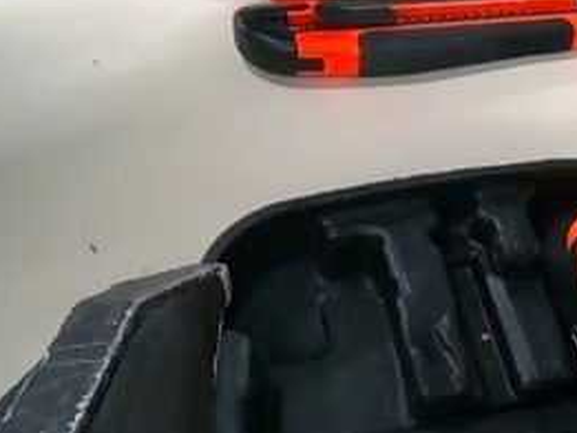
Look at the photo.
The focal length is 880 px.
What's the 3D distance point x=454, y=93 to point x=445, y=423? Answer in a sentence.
The Euclidean distance from point x=454, y=93 to point x=445, y=423 measures 14.3 cm.
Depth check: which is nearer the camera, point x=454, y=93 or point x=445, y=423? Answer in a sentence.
Weighing point x=454, y=93 against point x=445, y=423 for camera distance, the nearer is point x=445, y=423.
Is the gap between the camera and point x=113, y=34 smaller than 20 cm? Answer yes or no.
No
